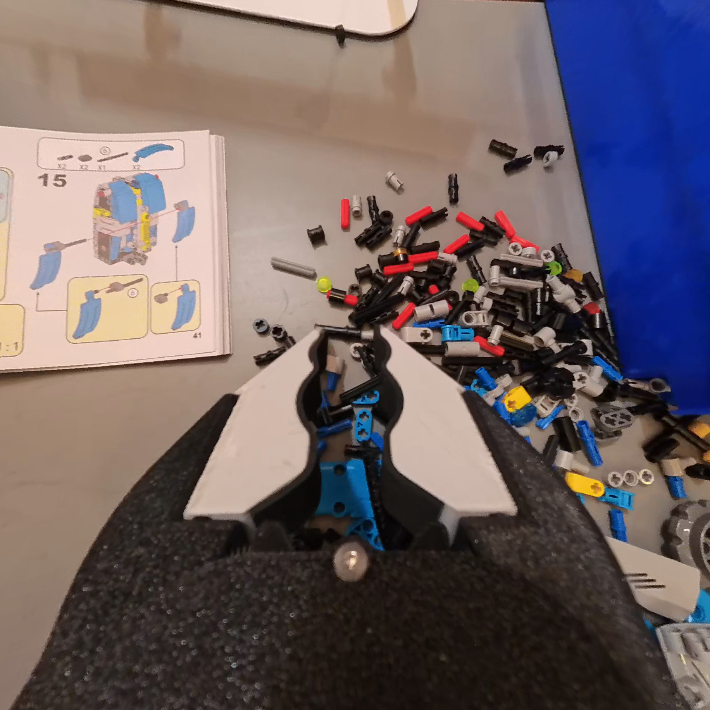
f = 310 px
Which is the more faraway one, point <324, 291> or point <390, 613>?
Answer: point <324, 291>
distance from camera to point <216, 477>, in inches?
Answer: 2.7 inches
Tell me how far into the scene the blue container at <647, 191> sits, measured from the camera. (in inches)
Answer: 5.7 inches
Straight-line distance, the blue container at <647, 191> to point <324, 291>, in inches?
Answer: 6.2 inches
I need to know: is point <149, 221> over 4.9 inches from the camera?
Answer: yes
